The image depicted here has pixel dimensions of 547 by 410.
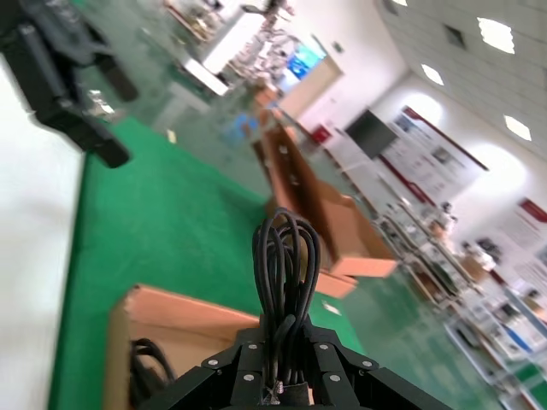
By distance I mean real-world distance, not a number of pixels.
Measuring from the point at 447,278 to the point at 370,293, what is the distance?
1.719 m

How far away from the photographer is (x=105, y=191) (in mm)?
425

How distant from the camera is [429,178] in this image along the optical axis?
4.784 m

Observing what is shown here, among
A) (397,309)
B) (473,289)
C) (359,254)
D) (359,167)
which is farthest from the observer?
(359,167)

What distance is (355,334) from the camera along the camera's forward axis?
0.740 m

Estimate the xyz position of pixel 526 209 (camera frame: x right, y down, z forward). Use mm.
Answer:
(3116, 44, 4095)

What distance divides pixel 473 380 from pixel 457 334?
573 millimetres

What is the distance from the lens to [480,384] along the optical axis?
10.822ft

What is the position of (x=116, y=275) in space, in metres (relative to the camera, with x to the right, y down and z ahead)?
(-0.168, 0.074, 0.354)

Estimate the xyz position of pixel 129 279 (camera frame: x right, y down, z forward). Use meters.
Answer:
(-0.159, 0.080, 0.363)

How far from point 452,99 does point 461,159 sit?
39.96 inches

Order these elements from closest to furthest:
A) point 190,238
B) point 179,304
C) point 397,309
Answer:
point 179,304
point 190,238
point 397,309

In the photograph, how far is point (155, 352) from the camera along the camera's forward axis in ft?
0.954

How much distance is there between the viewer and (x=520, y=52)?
129.70 inches

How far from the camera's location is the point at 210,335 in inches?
15.58

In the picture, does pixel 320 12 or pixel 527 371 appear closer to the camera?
pixel 527 371

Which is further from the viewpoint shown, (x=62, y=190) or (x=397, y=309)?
(x=397, y=309)

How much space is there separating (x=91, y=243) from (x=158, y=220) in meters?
0.121

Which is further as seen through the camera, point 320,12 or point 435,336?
point 320,12

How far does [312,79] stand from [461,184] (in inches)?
102.00

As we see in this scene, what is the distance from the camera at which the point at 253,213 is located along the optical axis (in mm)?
752

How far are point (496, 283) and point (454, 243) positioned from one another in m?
0.712

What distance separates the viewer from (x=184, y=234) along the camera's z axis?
49.8cm
